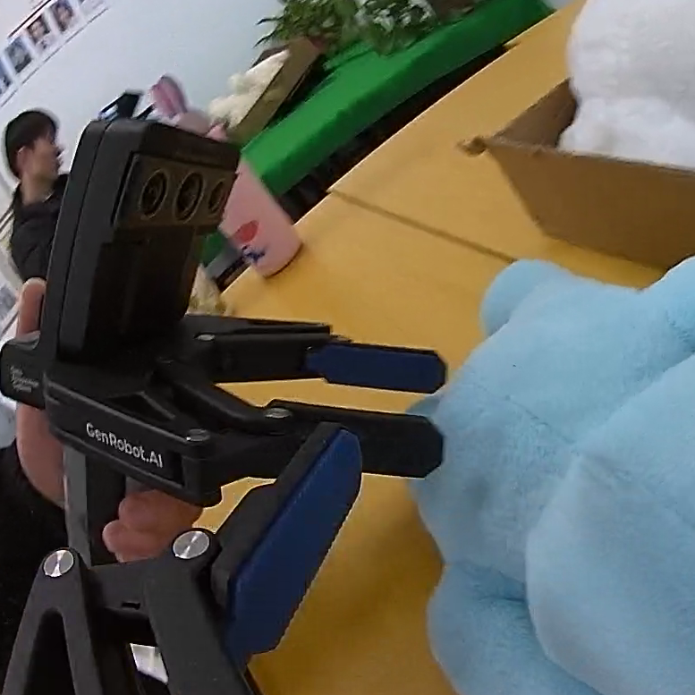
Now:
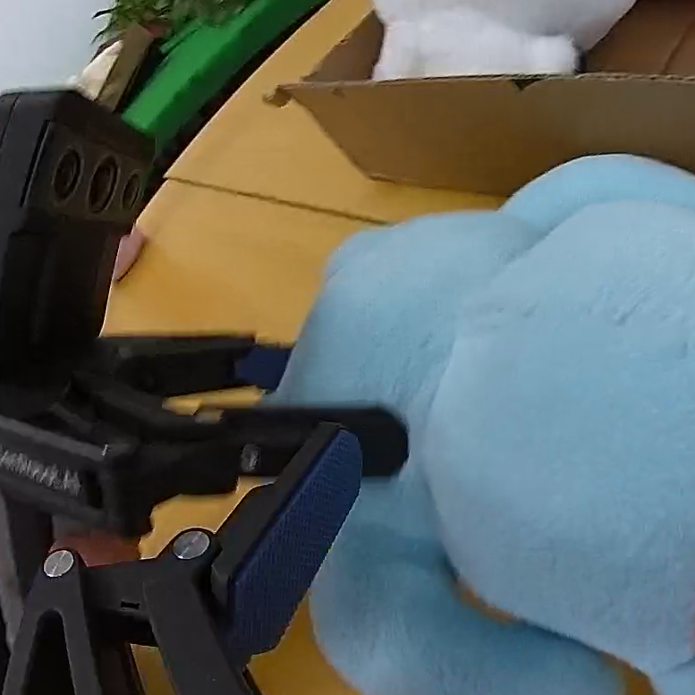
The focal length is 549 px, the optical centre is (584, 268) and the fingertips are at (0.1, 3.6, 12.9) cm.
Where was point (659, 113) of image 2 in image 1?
out of view
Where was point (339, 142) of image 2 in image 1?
[523, 198]
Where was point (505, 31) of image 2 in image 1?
[691, 125]
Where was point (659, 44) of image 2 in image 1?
out of view
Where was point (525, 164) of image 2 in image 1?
[688, 243]
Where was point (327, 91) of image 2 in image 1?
[526, 152]
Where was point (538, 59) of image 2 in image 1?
out of view
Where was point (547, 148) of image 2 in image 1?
out of view
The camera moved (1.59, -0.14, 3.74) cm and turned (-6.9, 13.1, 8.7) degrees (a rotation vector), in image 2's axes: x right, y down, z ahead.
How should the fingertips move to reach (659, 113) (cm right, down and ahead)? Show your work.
Match in image 1: out of view, so can't triangulate
Depth ≈ 18.4 cm
Right of the camera ≈ 2.6 cm
Down from the camera ≈ -5.4 cm
From the fingertips = (right, down, depth) - fingertips = (2.6, -5.4, 18.4) - (0.1, 3.6, 12.9) = (2.5, -9.0, 5.5) cm
Between the fingers? no
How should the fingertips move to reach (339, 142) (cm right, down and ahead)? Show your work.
Match in image 1: (523, 198)
Lens distortion: too large to triangulate
Depth ≈ 29.8 cm
Right of the camera ≈ -14.6 cm
Down from the camera ≈ -7.5 cm
From the fingertips = (right, down, depth) - fingertips = (-14.6, -7.5, 29.8) - (0.1, 3.6, 12.9) = (-14.7, -11.1, 16.9) cm
Between the fingers? no
